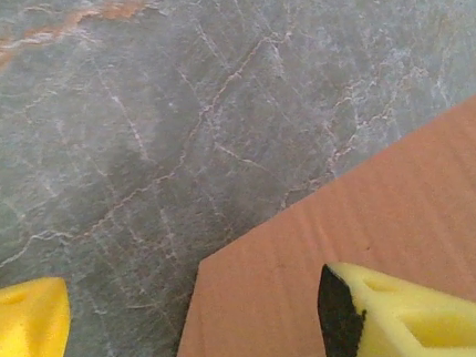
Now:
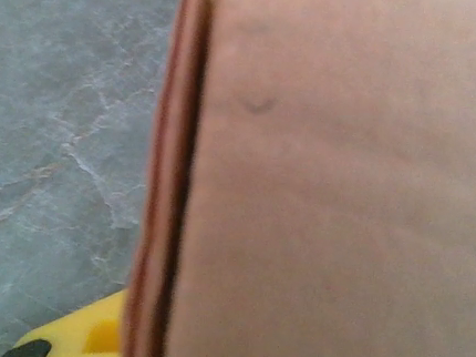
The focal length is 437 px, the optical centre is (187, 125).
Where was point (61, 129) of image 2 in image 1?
[329, 141]
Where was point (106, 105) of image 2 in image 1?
[358, 125]
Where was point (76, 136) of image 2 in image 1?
[337, 153]
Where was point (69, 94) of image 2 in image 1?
[337, 104]
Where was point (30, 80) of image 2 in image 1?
[315, 79]
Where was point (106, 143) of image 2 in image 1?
[353, 166]
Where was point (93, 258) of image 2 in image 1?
hidden
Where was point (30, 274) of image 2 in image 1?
hidden
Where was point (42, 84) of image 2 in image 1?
[321, 87]
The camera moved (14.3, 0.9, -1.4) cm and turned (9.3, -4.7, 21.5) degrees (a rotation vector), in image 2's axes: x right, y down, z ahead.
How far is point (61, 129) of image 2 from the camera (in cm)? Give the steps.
Same point in image 1: (329, 141)
Lens distortion: small
Corrected for the turn = (329, 141) rotated by (-9.3, 4.7, -21.5) degrees = (380, 150)
Disparity in x = 380 - 61 = 319 px
Pixels from centre = 380 - 187 = 193 px
Depth = (focal length * move right - pixels from centre * move ahead) / disparity = (437 * 14.3 - 193 * (-1.4)) / 319 = (6249.1 - (-270.2)) / 319 = 6519.3 / 319 = 20.4 cm
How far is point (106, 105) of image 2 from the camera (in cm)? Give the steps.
Same point in image 1: (358, 125)
Lens distortion: small
Corrected for the turn = (358, 125) rotated by (-9.3, 4.7, -21.5) degrees = (401, 124)
Disparity in x = 401 - 106 = 295 px
Pixels from centre = 401 - 187 = 214 px
Depth = (focal length * move right - pixels from centre * move ahead) / disparity = (437 * 14.3 - 214 * (-1.4)) / 295 = (6249.1 - (-299.6)) / 295 = 6548.7 / 295 = 22.2 cm
